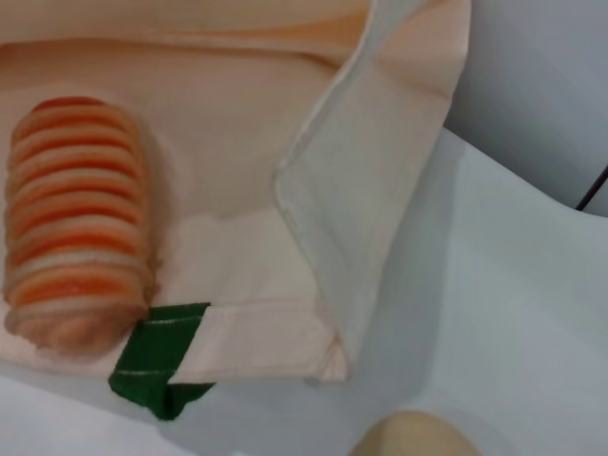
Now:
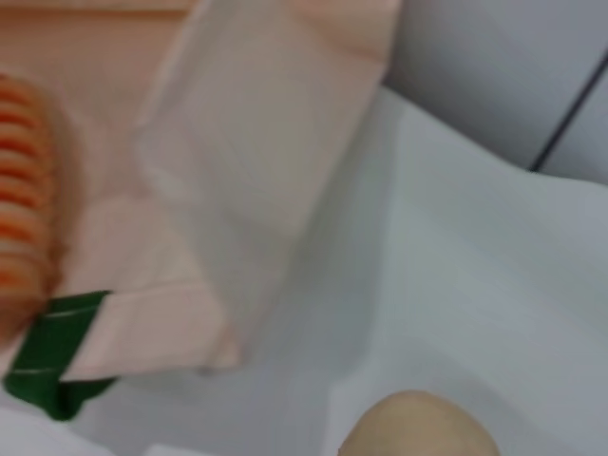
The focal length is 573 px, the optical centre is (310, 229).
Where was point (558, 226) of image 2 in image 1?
out of view
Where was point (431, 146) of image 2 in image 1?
[489, 180]
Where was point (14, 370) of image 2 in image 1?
[119, 370]
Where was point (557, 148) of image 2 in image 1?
out of view
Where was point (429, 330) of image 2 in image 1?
[484, 355]
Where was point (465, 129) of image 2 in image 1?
[518, 164]
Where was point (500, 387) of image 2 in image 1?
[550, 413]
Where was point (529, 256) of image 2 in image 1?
[581, 291]
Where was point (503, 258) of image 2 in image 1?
[556, 291]
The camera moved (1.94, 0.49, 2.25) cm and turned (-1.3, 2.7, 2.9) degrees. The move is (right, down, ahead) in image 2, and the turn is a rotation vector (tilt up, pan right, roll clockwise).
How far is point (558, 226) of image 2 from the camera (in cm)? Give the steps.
Match in image 1: out of view, so can't triangulate
Estimated depth ≈ 28.9 cm
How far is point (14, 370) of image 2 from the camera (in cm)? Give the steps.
Match in image 1: (119, 370)
Lens distortion: small
With the camera's turn undone = (119, 370) rotated by (1.3, -2.7, -2.9) degrees = (97, 369)
Shift in x = 97 − 14 = 83 px
Pixels from centre = 97 − 310 = -213 px
Depth = (focal length × move right − pixels from centre × move ahead) ÷ shift = (573 × 1.94 − (-213) × 2.25) ÷ 83 = (1111.62 − (-479.25)) ÷ 83 = 1590.87 ÷ 83 = 19.2 cm
